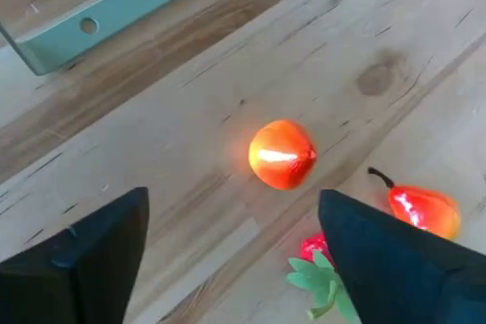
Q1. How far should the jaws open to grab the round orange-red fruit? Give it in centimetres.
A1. The round orange-red fruit: about 2.8 centimetres.

